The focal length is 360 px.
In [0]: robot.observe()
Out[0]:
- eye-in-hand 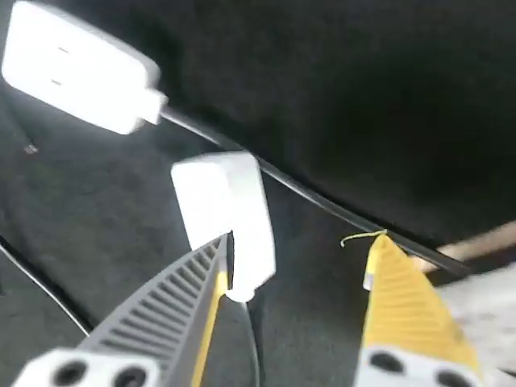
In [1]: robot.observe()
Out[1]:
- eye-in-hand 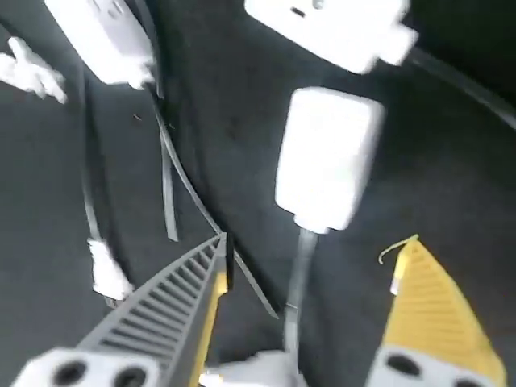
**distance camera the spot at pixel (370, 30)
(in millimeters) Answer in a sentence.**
Its depth is about 129 mm.

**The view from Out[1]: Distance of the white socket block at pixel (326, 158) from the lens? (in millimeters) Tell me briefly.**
Roughly 144 mm from the viewpoint.

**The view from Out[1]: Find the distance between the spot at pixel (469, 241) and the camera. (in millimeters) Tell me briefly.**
Roughly 151 mm from the viewpoint.

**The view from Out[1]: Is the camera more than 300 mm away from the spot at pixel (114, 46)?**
No.

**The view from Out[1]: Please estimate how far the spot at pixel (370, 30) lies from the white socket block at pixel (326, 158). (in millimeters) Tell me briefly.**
Approximately 48 mm.

